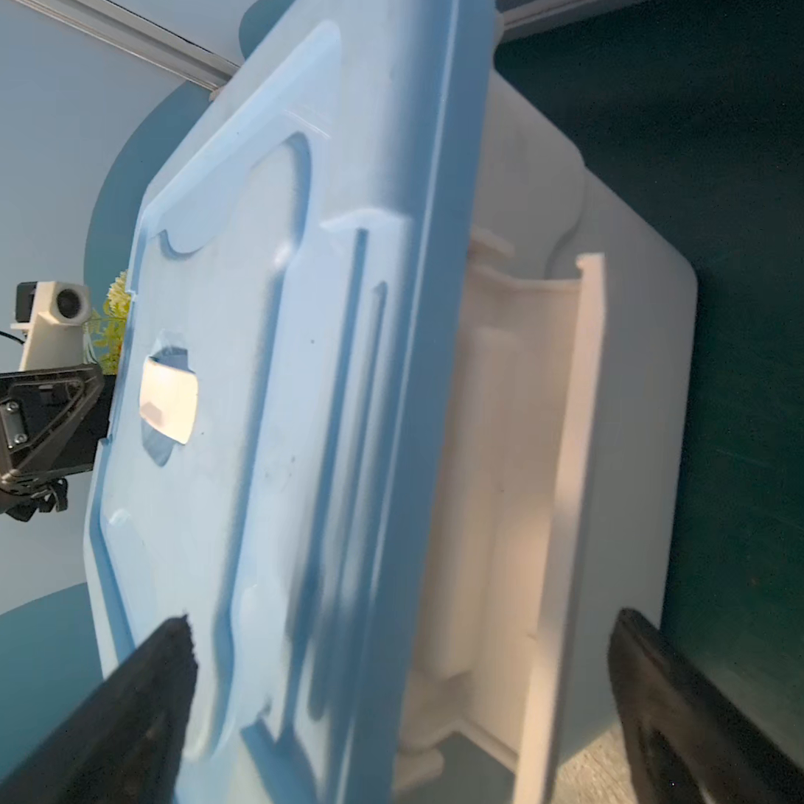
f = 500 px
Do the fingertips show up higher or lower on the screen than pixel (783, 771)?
In the photo, the fingertips appear higher than pixel (783, 771).
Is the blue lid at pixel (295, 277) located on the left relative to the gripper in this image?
yes
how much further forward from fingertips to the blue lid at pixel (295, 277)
The fingertips would come level with the blue lid at pixel (295, 277) after a forward move of 57mm.
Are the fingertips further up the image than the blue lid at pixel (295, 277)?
No.
